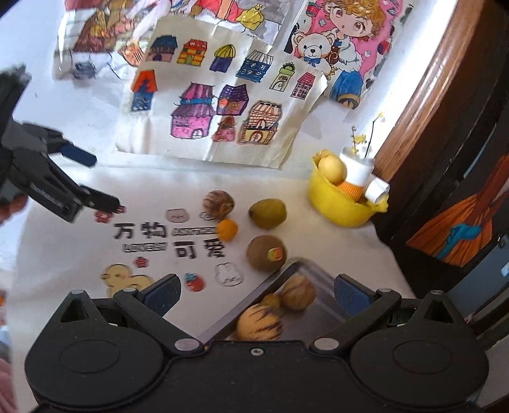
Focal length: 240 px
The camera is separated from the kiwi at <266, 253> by 13.3 inches.
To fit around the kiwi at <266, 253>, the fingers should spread 2.3 inches.
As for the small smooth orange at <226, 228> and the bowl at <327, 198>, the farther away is the bowl.
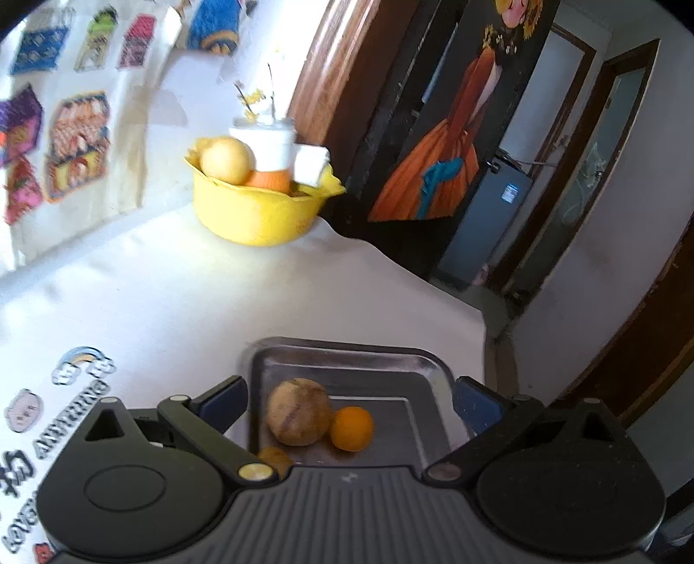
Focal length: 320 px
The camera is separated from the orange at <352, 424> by 8.8 inches.
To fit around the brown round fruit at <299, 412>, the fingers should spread 1.8 inches.
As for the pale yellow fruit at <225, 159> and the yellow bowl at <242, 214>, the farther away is the yellow bowl.
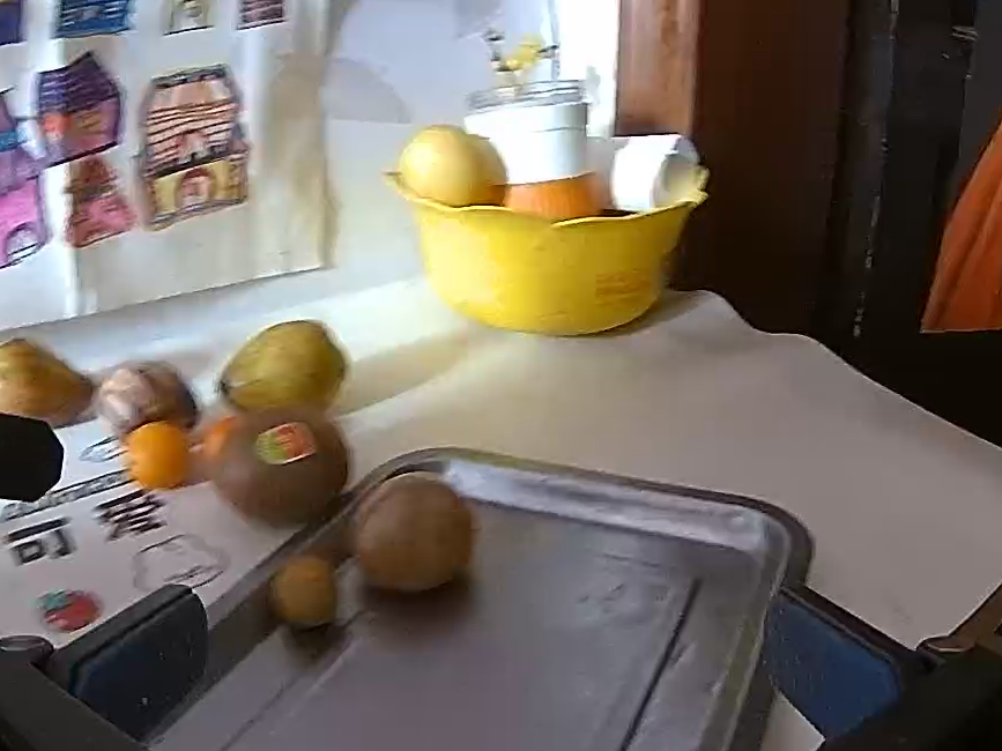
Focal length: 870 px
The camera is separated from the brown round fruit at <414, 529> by 13.0 inches.
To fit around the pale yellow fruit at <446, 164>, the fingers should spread 2.6 inches.
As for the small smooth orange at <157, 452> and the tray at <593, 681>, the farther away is the small smooth orange.
